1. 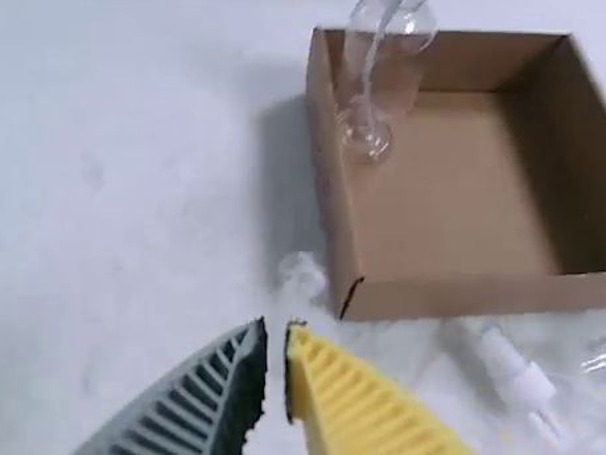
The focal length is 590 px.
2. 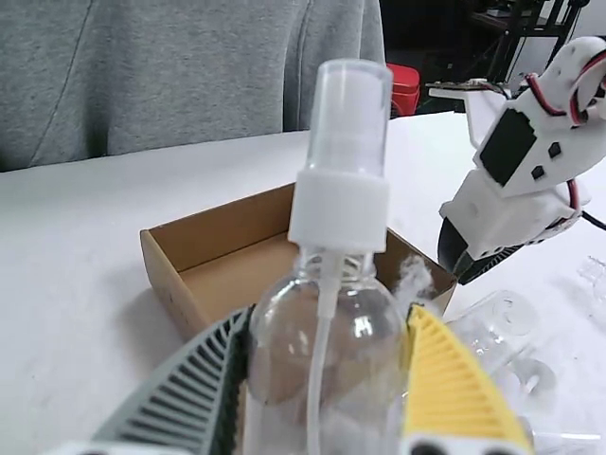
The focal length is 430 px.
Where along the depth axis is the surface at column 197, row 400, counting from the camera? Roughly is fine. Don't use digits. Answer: nine centimetres
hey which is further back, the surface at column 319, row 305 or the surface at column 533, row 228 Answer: the surface at column 533, row 228
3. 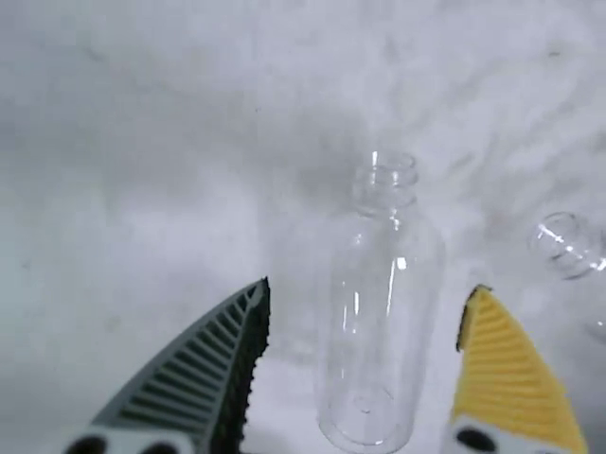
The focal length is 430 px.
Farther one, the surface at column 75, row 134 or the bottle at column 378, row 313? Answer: the bottle at column 378, row 313
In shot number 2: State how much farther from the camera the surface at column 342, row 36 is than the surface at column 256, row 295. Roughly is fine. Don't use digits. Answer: nineteen centimetres
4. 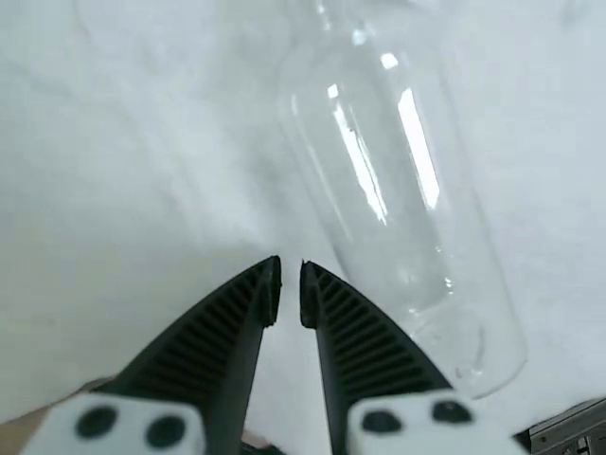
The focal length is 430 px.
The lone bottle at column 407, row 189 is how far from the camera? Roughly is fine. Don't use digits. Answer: fifteen centimetres
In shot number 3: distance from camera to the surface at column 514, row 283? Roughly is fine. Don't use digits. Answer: seventeen centimetres
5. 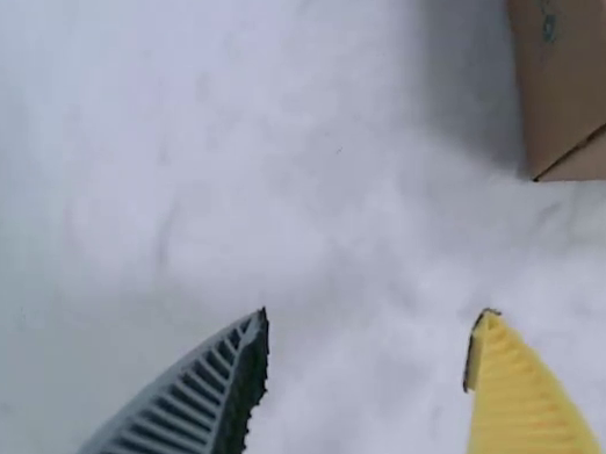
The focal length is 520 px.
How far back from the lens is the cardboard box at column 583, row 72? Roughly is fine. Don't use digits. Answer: thirteen centimetres
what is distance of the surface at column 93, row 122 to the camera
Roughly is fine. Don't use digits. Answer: eighteen centimetres
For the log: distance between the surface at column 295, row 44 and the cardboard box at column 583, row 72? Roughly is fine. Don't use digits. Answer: nine centimetres
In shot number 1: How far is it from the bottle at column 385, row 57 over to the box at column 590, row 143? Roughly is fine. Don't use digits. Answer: thirteen centimetres
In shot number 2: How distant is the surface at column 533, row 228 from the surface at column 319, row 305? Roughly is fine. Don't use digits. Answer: nineteen centimetres
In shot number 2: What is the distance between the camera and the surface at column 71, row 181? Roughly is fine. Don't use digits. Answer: forty-three centimetres
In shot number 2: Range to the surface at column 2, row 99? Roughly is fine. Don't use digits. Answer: forty centimetres
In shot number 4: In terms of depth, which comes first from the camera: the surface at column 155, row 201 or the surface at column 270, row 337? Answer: the surface at column 155, row 201
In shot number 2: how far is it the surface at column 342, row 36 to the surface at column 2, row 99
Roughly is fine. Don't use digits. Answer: thirty-seven centimetres
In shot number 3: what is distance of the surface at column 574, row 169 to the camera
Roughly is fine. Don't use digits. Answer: fifteen centimetres
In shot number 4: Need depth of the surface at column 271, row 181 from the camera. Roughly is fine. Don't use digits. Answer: fourteen centimetres
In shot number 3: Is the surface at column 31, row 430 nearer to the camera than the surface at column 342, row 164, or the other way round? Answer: the surface at column 342, row 164
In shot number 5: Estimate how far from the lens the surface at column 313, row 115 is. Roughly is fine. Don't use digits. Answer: seventeen centimetres
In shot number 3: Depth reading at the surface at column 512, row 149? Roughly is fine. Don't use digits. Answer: fourteen centimetres
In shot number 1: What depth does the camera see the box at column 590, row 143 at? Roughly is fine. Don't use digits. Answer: thirty-two centimetres
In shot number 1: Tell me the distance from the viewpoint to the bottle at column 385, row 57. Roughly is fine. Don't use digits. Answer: twenty-eight centimetres
